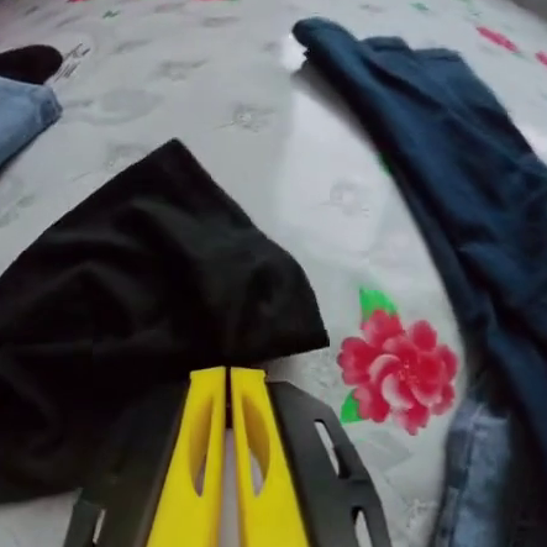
Distance, the spot at (209, 132) to the bed near (212, 85)? Roughly is fine. 7 centimetres
what depth is the bed near (212, 85) at
Roughly is fine. 31 centimetres
Find the depth of the spot at (209, 132). Roughly is fine. 28 centimetres
Which is at a greater distance from the camera, the spot at (436, 359) or the spot at (466, 488)? the spot at (436, 359)
Is it more than 16 centimetres from the camera to the spot at (393, 305)? yes
Quick one: depth of the spot at (15, 250)? Roughly is fine. 22 centimetres
